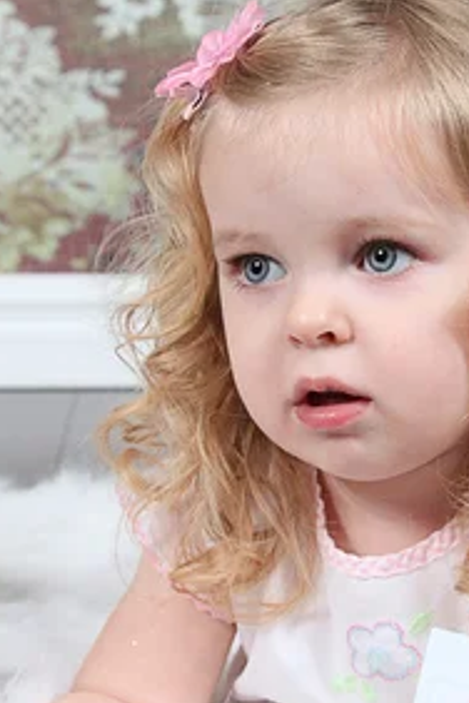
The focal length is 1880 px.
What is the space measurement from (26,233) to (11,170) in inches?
3.6

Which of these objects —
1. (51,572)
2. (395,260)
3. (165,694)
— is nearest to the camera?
(395,260)

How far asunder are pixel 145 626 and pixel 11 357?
1.59 metres

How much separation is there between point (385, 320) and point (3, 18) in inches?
70.0

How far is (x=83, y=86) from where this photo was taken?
2638 mm

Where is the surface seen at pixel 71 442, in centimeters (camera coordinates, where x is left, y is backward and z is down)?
(19, -222, 11)

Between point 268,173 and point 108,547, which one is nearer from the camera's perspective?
point 268,173

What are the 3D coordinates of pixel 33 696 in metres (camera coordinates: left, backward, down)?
(0.13, -1.18, 0.22)

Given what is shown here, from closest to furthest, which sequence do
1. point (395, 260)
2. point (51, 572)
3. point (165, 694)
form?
point (395, 260)
point (165, 694)
point (51, 572)

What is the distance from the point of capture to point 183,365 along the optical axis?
114 centimetres

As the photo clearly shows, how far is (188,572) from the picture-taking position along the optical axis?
1125 mm

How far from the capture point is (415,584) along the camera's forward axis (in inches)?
42.5

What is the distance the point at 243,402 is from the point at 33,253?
1628 millimetres

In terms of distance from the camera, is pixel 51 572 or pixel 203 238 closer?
pixel 203 238

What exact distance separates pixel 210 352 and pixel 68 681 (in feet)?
0.84

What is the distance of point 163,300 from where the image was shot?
113 cm

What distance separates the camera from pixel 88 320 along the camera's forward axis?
2.69m

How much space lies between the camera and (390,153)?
3.09ft

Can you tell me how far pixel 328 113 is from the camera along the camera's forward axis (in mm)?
957

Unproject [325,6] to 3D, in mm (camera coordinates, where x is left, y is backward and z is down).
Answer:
(-51, -1046, -193)

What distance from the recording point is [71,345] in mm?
2706

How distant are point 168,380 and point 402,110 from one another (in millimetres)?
269

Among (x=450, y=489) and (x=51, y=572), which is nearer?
(x=450, y=489)
